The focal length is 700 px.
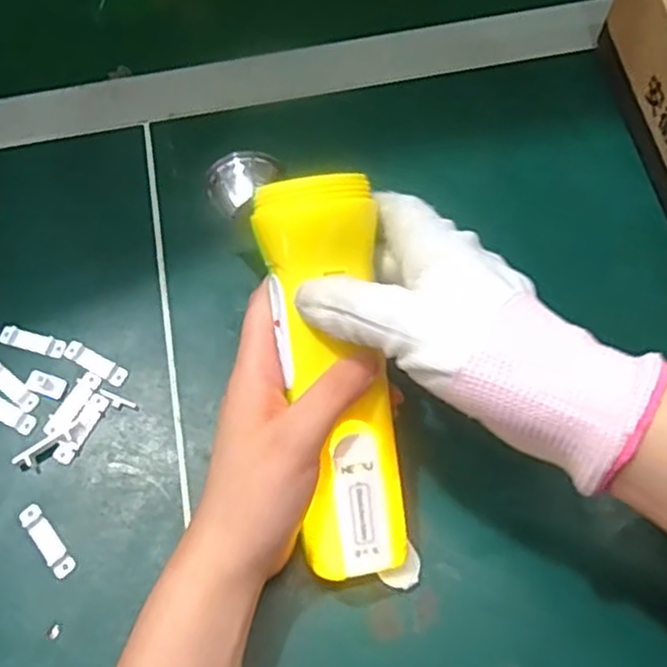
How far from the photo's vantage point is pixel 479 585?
1.066 ft

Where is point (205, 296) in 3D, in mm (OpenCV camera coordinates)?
(-70, -20, 378)

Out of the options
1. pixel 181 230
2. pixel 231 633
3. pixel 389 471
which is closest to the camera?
pixel 231 633

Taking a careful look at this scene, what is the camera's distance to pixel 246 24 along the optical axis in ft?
1.80

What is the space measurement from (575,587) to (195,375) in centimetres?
19.8

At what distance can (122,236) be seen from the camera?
392 millimetres

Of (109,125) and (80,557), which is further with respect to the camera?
(109,125)

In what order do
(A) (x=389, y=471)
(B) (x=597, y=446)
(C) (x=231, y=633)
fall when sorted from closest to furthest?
(B) (x=597, y=446)
(C) (x=231, y=633)
(A) (x=389, y=471)

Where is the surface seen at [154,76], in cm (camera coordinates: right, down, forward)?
(-11.6, -16.7, 43.6)

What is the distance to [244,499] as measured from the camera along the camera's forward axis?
26.9 centimetres

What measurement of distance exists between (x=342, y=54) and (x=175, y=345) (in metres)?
0.23

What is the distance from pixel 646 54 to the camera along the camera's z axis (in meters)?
0.38

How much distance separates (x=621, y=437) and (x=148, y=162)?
1.000 ft

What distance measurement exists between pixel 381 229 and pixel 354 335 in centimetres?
5.7

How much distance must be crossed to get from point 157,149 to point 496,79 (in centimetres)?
21.7

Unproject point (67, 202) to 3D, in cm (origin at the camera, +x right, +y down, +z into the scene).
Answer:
(-16.0, -7.9, 40.3)

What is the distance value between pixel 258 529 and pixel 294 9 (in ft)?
1.42

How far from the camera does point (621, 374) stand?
22.5 cm

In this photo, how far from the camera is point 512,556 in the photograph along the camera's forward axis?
330 mm

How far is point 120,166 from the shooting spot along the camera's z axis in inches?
16.24

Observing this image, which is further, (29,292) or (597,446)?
(29,292)

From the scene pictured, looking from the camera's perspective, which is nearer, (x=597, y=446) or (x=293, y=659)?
(x=597, y=446)

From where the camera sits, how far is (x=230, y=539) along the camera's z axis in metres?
0.27
